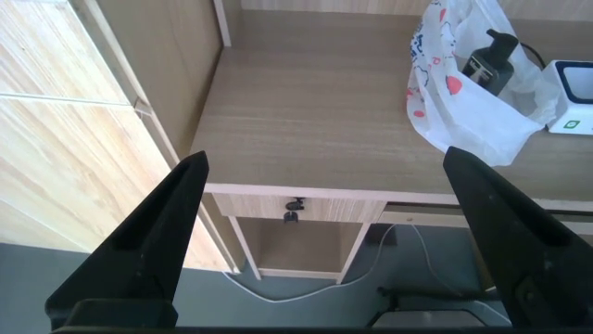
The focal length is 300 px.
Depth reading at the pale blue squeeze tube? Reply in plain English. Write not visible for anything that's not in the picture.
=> not visible
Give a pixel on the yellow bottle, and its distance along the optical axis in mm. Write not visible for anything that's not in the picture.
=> not visible
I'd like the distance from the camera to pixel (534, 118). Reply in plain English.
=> Maybe 424 millimeters.
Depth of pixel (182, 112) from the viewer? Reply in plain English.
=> Its depth is about 486 millimeters.
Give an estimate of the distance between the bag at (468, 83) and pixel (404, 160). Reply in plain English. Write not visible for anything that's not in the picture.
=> Close to 135 millimeters.
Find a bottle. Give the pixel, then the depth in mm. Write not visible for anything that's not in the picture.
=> (486, 62), 450 millimeters
